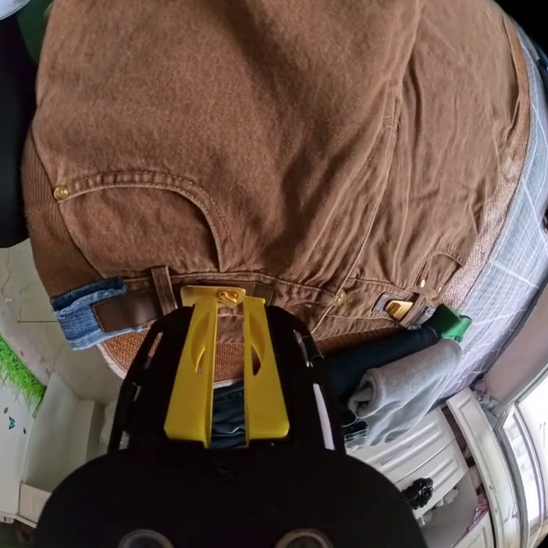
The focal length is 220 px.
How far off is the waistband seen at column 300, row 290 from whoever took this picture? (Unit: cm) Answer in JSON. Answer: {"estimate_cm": 27.2}
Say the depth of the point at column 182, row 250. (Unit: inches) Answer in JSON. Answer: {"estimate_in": 8.6}
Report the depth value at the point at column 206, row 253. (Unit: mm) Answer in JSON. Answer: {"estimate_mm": 228}
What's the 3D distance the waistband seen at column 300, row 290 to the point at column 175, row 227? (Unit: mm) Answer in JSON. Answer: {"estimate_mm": 163}
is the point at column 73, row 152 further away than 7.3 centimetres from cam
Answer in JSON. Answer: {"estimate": true}
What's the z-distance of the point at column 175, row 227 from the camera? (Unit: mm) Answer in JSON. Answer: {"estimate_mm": 202}
